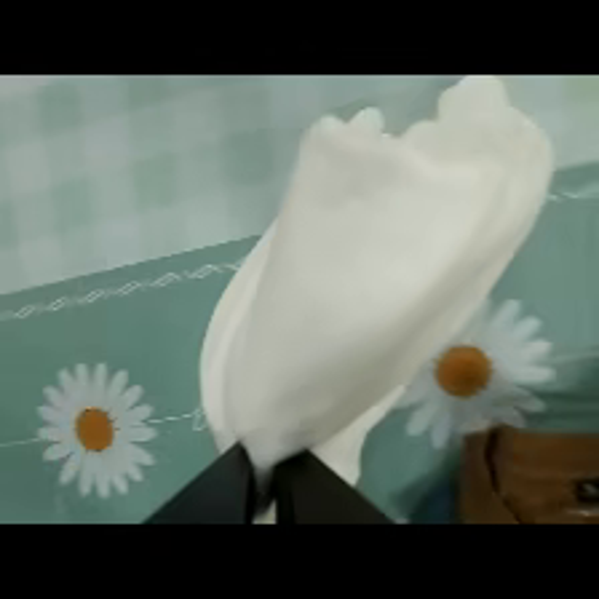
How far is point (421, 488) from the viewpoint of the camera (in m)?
0.47

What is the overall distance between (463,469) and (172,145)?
0.34m

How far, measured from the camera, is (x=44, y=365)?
556 millimetres

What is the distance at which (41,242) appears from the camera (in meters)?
0.54

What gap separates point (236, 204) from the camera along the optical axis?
485 mm

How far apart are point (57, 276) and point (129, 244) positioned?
0.08m

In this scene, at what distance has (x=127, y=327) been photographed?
0.53 meters

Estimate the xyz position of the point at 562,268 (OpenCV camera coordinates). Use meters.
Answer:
(0.208, -0.045, 0.422)

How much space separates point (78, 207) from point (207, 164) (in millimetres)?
122

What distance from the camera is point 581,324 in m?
0.42

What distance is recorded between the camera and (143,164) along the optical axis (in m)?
0.50

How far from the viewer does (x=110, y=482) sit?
1.812 ft

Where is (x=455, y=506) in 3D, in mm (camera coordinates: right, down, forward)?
(150, 132, 469)

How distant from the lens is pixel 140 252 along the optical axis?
0.52 m

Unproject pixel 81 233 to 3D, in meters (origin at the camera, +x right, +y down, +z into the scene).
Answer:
(-0.154, -0.086, 0.528)

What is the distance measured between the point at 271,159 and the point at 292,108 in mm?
40

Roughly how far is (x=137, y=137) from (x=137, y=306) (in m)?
0.14

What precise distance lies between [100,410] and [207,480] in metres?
0.41
